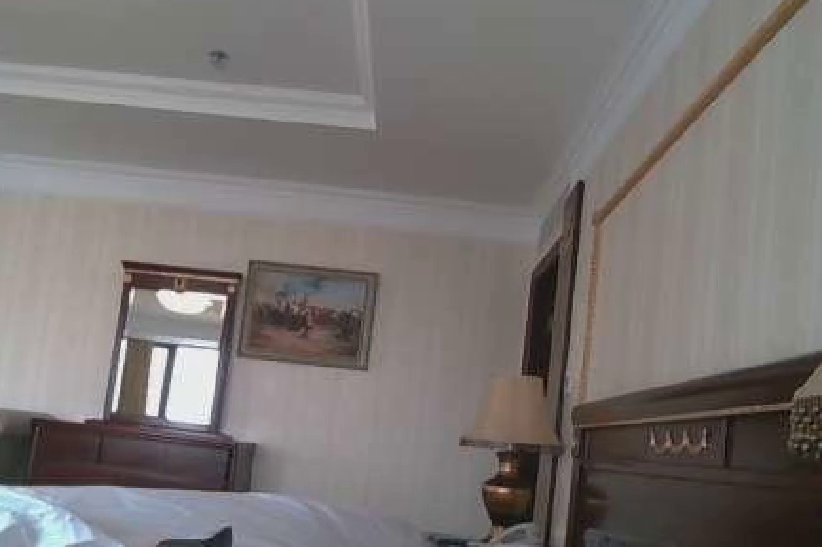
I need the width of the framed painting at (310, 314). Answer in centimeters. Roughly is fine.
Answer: around 76 centimeters
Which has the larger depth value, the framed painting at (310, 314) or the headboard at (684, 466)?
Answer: the framed painting
